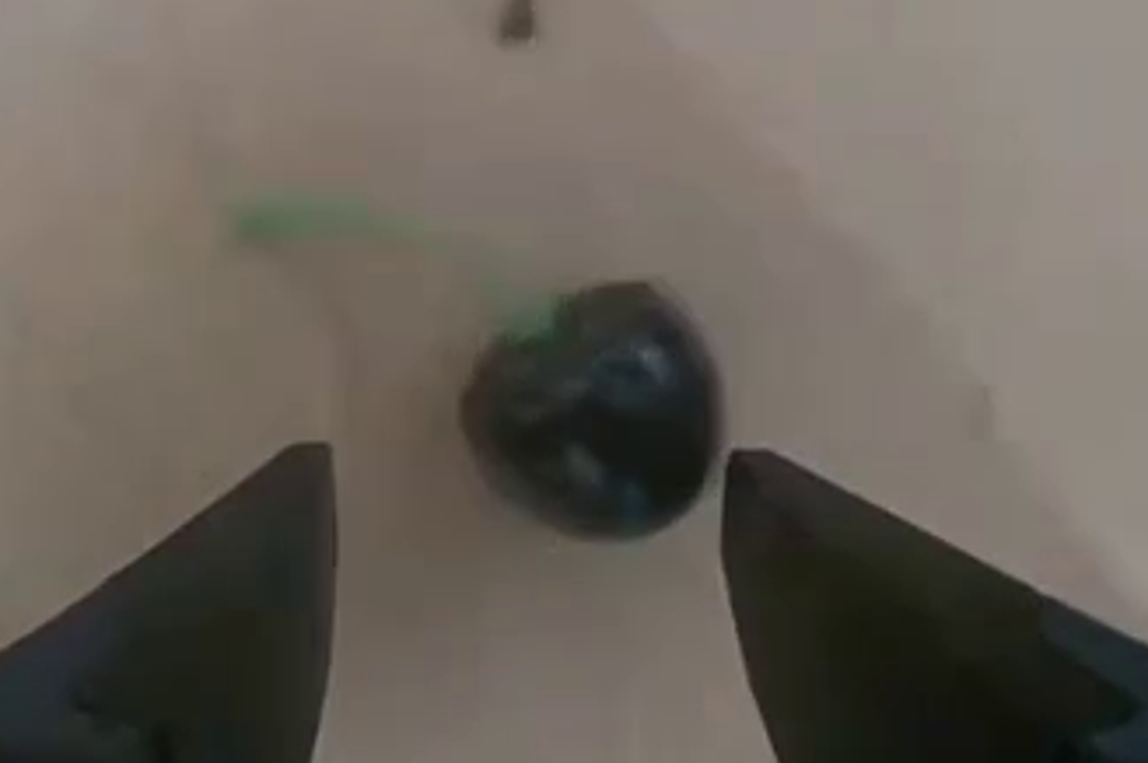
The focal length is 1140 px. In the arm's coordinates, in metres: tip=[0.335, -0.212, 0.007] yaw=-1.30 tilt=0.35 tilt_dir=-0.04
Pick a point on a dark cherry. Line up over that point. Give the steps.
Dark cherry: pixel (593, 407)
Spot straight below the gripper: (509, 515)
Gap right in the image ≈ 0.008 m
Gap up in the image ≈ 0.012 m
Image right, in the arm's axes = (cos(yaw), sin(yaw)) = (cos(-1.30), sin(-1.30)) = (0.267, -0.964)
Image up, in the arm's axes = (-sin(yaw), cos(yaw)) = (0.964, 0.267)
Move = gap right * image right + gap up * image up = 0.008 * (0.267, -0.964) + 0.012 * (0.964, 0.267) = (0.014, -0.005) m
Goal = tip + move = (0.335, -0.212) + (0.014, -0.005) = (0.349, -0.217) m
Length of the move = sqrt(0.014^2 + (-0.005)^2) = 0.015 m
Lined up before the move (within 0.02 m)? 0.015 < 0.02, so yes
